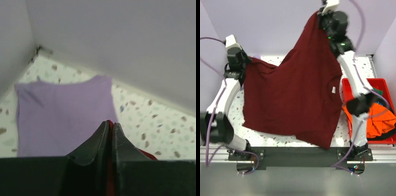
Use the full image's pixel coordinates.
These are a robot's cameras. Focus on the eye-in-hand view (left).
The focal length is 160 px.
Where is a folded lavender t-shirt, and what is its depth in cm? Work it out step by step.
Pixel: (60, 118)
Edges: (16, 121), (115, 112)
Apparent size = sqrt((115 - 16)^2 + (121 - 112)^2) = 99 px
Actual size: about 23.7 cm
Depth = focal length * actual size / apparent size = 160 * 23.7 / 99 = 38.3 cm
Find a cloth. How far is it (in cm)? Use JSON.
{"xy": [110, 124], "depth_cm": 13.3}
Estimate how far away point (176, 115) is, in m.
0.527
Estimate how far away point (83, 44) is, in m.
0.460
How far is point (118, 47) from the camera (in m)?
0.435
